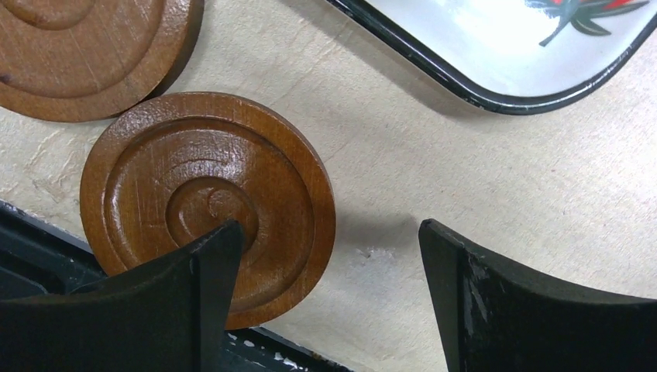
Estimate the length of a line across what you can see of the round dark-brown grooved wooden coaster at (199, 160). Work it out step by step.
True size ≈ 10.6 cm
Opposite edges: (93, 147), (329, 255)
Size in pixels = √((329 - 93)² + (255 - 147)²) = 260 px
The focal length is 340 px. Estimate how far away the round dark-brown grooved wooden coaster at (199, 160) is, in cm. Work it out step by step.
Distance from the camera = focal length × true size / size in pixels = 340 × 10.6 / 260 = 13.9 cm
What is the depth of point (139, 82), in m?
0.126
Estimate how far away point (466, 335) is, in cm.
10.0
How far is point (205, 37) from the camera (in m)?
0.133
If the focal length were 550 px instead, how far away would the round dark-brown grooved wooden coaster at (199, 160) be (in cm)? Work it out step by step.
Distance from the camera = focal length × true size / size in pixels = 550 × 10.6 / 260 = 22.4 cm
